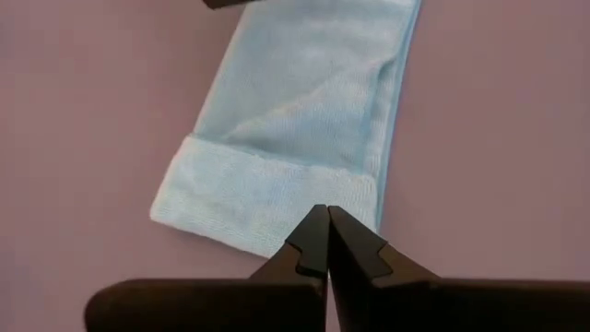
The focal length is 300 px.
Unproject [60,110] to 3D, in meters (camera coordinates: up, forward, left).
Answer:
(0.057, 0.296, 0.236)

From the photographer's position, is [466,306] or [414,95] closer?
[466,306]

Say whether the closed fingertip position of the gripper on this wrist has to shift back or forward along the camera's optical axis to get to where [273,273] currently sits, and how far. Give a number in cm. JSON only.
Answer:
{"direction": "back", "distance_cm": 5.0}

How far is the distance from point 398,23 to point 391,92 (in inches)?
2.41

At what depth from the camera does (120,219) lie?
25.0cm

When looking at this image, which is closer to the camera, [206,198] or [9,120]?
[206,198]

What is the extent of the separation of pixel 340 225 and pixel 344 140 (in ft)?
0.457

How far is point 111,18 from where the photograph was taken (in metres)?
0.324

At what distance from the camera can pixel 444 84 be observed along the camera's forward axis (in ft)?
0.778

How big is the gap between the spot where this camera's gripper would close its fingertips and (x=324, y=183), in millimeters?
98

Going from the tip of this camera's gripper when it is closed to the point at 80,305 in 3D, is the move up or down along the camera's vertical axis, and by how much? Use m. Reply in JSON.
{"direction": "down", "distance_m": 0.089}

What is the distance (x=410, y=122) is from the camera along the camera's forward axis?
232 mm

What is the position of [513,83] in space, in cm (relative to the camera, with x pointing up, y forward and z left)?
(6.5, 22.7, -16.8)

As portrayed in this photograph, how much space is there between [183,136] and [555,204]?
283 millimetres

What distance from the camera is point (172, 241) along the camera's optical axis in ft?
0.770

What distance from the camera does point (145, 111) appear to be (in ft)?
0.916

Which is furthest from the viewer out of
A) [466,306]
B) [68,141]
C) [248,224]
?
[68,141]

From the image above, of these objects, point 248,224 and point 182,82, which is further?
point 182,82

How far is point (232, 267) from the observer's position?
220mm

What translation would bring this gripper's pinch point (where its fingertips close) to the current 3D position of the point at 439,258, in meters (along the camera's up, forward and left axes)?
(-0.041, 0.085, -0.084)

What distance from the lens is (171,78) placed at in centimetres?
28.7

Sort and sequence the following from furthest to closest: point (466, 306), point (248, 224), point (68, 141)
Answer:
point (68, 141) > point (248, 224) > point (466, 306)

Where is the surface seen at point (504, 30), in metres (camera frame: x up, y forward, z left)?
(0.112, 0.243, -0.172)

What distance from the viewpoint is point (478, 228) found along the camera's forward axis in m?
0.196

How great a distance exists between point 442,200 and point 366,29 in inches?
5.76

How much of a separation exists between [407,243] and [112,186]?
0.806 feet

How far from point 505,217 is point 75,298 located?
32.3cm
